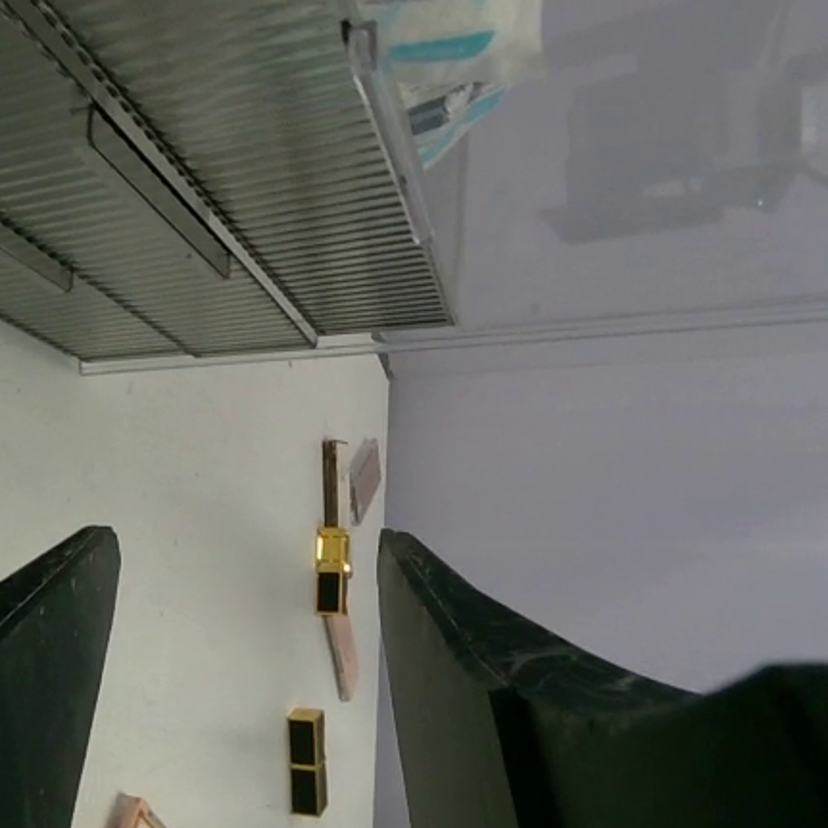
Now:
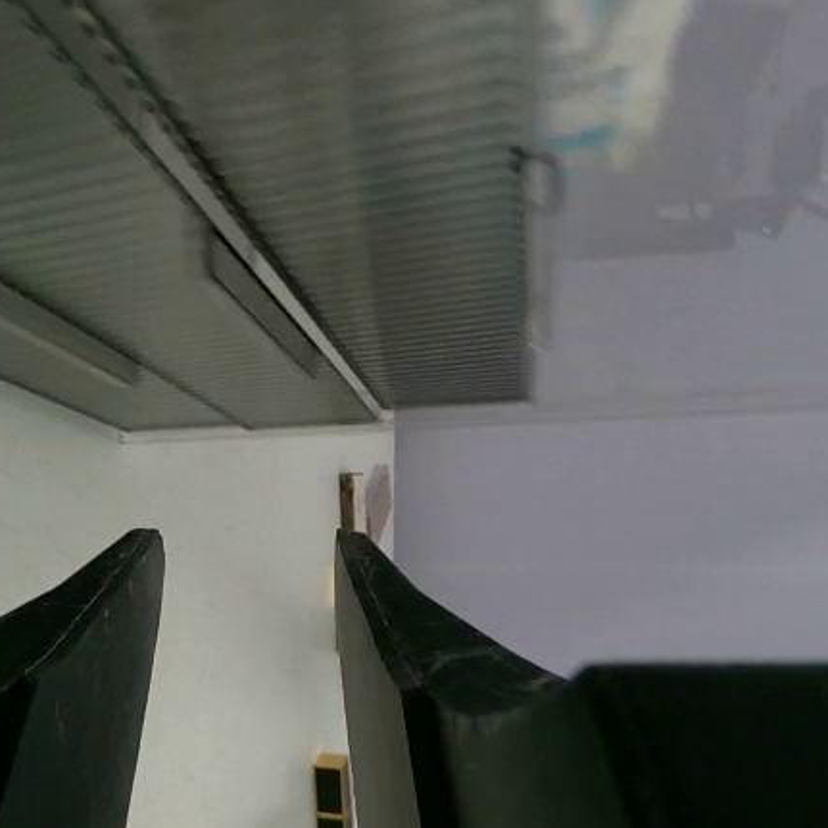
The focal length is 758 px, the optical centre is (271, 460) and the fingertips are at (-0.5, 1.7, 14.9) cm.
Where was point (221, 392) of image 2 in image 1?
[162, 312]
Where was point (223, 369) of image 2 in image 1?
[154, 281]
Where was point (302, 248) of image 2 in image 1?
[185, 129]
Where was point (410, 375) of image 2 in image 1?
[335, 296]
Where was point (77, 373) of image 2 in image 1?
[21, 285]
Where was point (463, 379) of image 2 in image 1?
[387, 298]
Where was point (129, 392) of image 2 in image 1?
[76, 310]
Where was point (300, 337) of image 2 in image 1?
[209, 237]
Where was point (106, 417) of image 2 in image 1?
[64, 345]
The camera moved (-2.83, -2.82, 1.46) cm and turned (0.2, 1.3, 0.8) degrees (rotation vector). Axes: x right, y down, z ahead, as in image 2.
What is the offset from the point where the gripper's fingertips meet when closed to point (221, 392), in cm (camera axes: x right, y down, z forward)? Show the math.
In image 1: (162, 312)
Lens distortion: small
With the camera's turn undone = (162, 312) rotated by (-0.2, -1.3, -0.8) degrees = (142, 316)
Parallax in x = 142 - 221 = -79 px
Pixels from centre = 142 - 271 = -129 px
Depth = (focal length * move right - pixels from centre * move ahead) / parallax = (758 * (-2.83) - (-129) * 1.46) / (-79) = (-2145.14 - (-188.34)) / (-79) = -1956.8 / (-79) = 24.8 cm
Right of the camera = (x - centre x) * depth / focal length = (221 - 271) * 24.8 / 758 = -1.6 cm
Down from the camera = (y - centre y) * depth / focal length = (392 - 460) * 24.8 / 758 = -2.2 cm
From the fingertips = (right, down, depth) - fingertips = (-1.6, -2.2, 24.8) - (-0.5, 1.7, 14.9) = (-1.1, -3.9, 9.9) cm
Is that point where the fingertips would close? no
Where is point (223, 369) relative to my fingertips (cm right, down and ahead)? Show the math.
In image 1: (154, 281)
Lens distortion: small
With the camera's turn undone = (154, 281) rotated by (-0.2, -1.3, -0.8) degrees = (134, 285)
Parallax in x = 134 - 223 = -89 px
Pixels from centre = 134 - 271 = -137 px
Depth = (focal length * move right - pixels from centre * move ahead) / parallax = (758 * (-2.83) - (-137) * 1.46) / (-89) = (-2145.14 - (-200.02)) / (-89) = -1945.12 / (-89) = 21.9 cm
Right of the camera = (x - centre x) * depth / focal length = (223 - 271) * 21.9 / 758 = -1.4 cm
Down from the camera = (y - centre y) * depth / focal length = (369 - 460) * 21.9 / 758 = -2.6 cm
From the fingertips = (right, down, depth) - fingertips = (-1.4, -2.6, 21.9) - (-0.5, 1.7, 14.9) = (-0.9, -4.3, 7.0) cm
Is that point where the fingertips would close? no
